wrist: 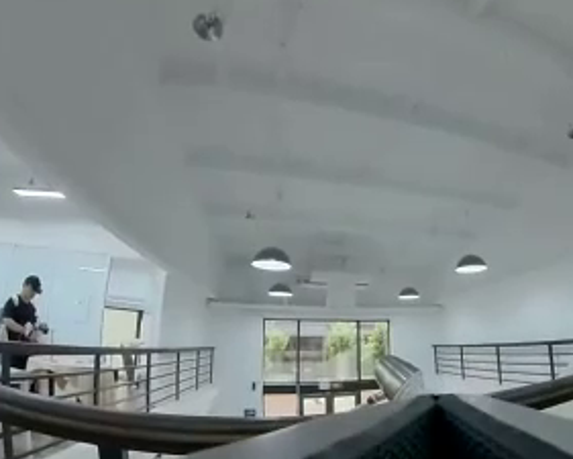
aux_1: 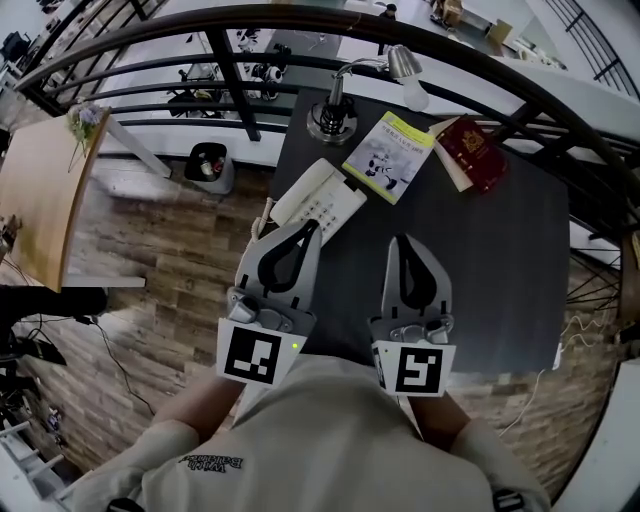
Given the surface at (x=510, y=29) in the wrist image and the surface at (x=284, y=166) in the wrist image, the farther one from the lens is the surface at (x=284, y=166) in the wrist image.
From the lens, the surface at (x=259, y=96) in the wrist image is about 3.33 meters away.
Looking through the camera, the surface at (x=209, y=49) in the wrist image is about 2.90 meters away.
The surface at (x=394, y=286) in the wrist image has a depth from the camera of 6.49 meters.
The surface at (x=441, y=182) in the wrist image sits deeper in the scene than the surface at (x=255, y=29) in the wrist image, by 1.42 meters.
